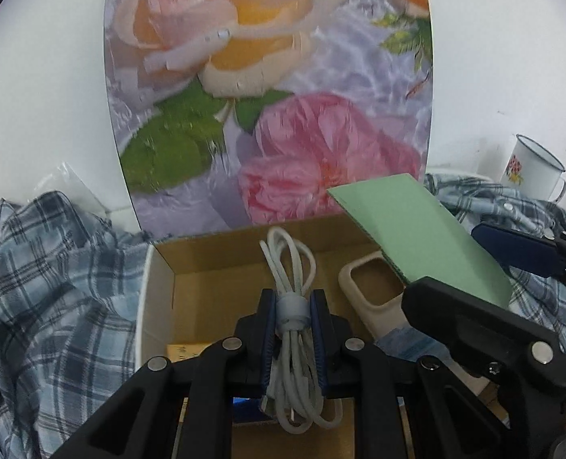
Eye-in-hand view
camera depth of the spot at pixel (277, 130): 19.0 cm
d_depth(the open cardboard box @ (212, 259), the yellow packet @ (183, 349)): 5.2 cm
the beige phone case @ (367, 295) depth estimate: 16.8 cm
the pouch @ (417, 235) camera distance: 8.9 cm
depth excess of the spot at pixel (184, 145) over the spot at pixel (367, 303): 2.9 cm
